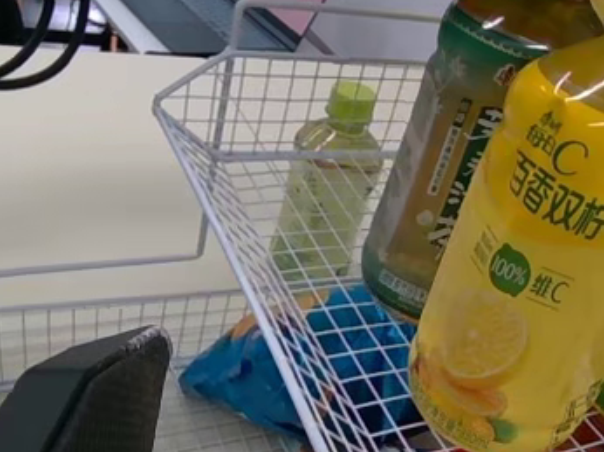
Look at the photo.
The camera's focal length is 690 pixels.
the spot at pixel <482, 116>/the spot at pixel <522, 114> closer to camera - The spot at pixel <522, 114>
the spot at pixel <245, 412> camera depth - 34.1cm
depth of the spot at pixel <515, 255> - 18.1cm
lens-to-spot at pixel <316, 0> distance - 118.3cm
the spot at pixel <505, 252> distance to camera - 18.4cm
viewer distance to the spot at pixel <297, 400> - 18.4cm
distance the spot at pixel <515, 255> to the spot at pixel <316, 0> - 107.3cm
